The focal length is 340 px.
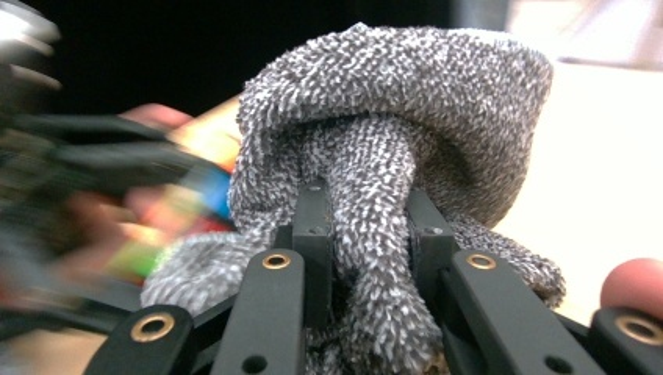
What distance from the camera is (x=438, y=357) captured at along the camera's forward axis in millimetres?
67

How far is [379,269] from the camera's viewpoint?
0.070 metres

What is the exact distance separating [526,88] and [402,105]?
38mm

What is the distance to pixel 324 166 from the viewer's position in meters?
0.093

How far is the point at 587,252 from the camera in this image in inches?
8.95

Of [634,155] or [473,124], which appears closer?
[473,124]

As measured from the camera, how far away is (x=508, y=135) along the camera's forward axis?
92 mm

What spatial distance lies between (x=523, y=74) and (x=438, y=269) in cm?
6.0

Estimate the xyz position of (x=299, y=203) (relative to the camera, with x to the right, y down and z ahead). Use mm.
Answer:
(-8, 4, 84)

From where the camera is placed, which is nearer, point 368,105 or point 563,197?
point 368,105

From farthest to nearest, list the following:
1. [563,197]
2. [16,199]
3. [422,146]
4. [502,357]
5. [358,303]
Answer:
[563,197]
[16,199]
[422,146]
[358,303]
[502,357]

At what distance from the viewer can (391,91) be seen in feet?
0.268

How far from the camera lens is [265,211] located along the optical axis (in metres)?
0.097

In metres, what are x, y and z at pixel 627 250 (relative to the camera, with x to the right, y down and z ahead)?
(0.196, 0.042, 0.223)

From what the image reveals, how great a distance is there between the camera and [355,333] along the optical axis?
0.072 metres

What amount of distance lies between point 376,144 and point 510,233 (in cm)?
21.1

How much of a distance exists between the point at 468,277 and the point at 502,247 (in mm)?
38

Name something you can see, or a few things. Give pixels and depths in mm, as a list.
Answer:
- cloth (391, 141): 86 mm
